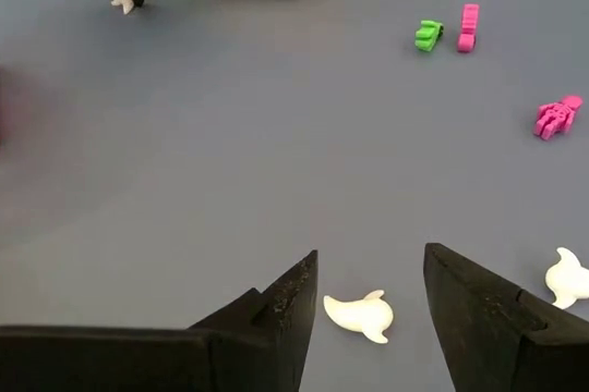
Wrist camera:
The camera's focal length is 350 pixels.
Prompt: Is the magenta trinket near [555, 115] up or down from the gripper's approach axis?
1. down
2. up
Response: 2

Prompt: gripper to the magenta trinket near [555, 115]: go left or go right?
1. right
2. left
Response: 1

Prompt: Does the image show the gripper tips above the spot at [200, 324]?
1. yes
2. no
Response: 1

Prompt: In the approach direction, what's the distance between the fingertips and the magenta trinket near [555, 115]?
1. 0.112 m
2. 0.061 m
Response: 1

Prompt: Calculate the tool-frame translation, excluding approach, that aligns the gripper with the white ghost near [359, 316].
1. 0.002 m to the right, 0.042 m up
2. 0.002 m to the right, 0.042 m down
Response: 2

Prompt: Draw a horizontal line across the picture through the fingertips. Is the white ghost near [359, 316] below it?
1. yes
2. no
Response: 1

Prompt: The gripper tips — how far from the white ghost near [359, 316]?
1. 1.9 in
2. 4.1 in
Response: 1

